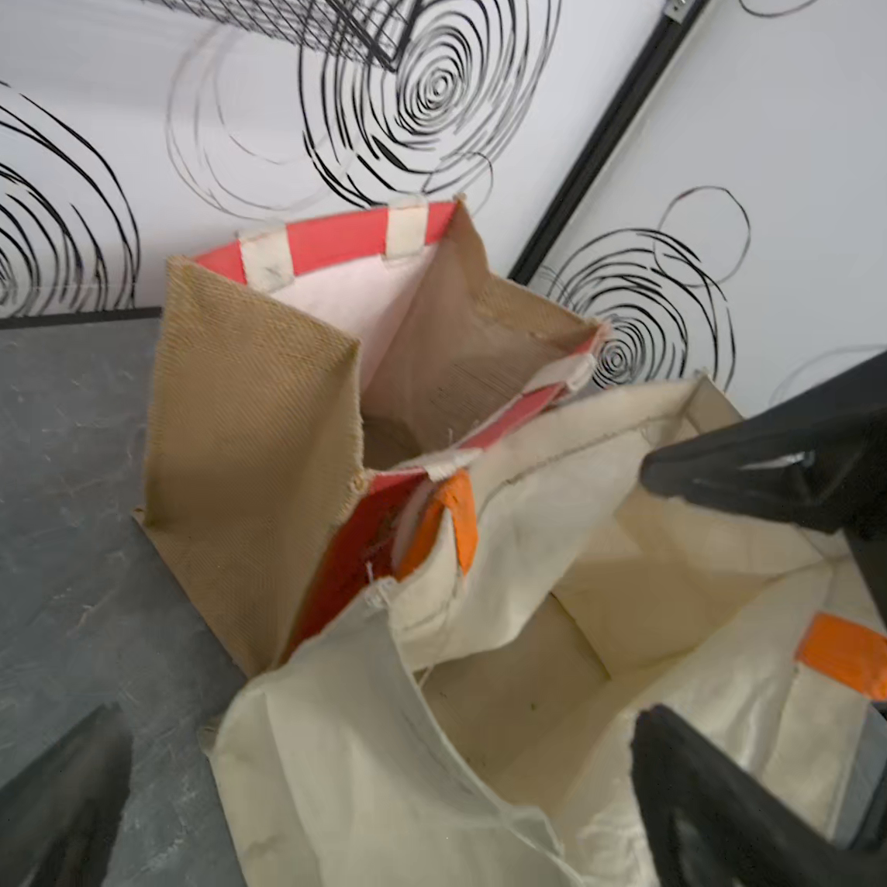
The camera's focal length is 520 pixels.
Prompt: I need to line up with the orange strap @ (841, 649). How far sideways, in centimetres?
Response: Something like 25 centimetres right.

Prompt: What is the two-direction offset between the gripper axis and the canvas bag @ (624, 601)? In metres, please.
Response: Go 0.21 metres right and 0.24 metres down.

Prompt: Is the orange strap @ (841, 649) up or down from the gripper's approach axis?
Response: It's down in the gripper's frame.

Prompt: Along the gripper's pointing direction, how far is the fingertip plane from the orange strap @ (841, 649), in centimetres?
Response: About 14 centimetres along the axis.

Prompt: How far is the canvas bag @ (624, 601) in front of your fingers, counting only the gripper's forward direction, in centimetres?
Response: That'd be 27 centimetres.

